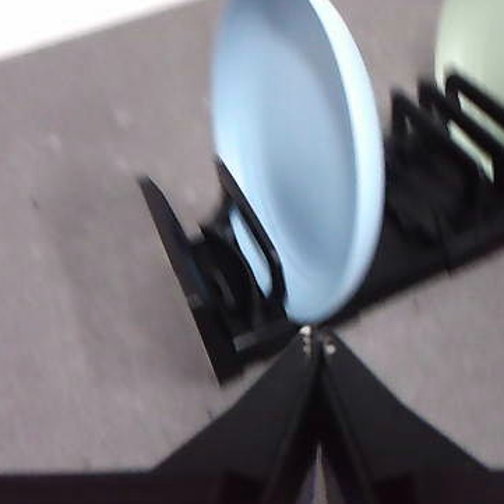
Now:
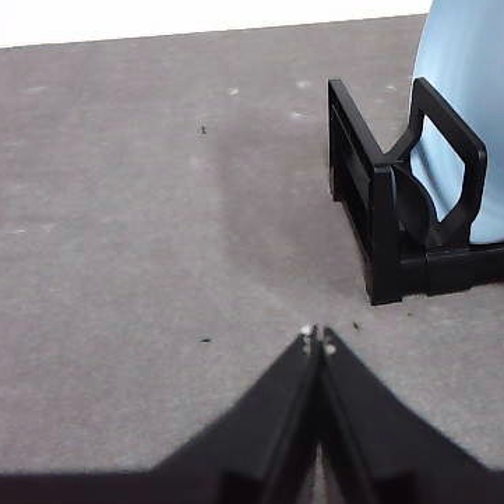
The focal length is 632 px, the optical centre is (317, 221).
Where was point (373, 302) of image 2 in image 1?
[221, 385]
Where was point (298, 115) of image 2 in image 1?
[124, 162]
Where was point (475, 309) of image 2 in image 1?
hidden
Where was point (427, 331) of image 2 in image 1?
hidden
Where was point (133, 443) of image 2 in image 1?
out of view
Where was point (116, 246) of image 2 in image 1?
out of view
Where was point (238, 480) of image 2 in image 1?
on the gripper
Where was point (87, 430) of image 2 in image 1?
out of view
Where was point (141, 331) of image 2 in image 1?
[30, 470]
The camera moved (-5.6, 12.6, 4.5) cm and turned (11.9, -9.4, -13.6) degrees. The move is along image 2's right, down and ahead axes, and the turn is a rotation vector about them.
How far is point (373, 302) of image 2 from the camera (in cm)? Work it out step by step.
In image 1: (221, 385)
Lens distortion: small
With the camera's turn undone = (221, 385) rotated by (-11.9, 9.4, 13.6) degrees = (267, 513)
Shift in y = 513 - 302 = 211 px
Pixels from centre = 513 - 221 = 292 px
Depth = (focal length * move down - pixels from centre * move ahead) / shift = (632 * 12.6 - 292 * 4.5) / 211 = (7963.2 - 1314) / 211 = 6649.2 / 211 = 31.5 cm
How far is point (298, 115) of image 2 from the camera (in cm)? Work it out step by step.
In image 1: (124, 162)
Lens distortion: small
With the camera's turn undone = (124, 162) rotated by (-11.9, 9.4, 13.6) degrees = (236, 262)
Shift in y = 262 - 115 = 147 px
Pixels from centre = 262 - 221 = 41 px
Depth = (focal length * move down - pixels from centre * move ahead) / shift = (632 * 12.6 - 41 * 4.5) / 147 = (7963.2 - 184.5) / 147 = 7778.7 / 147 = 52.9 cm
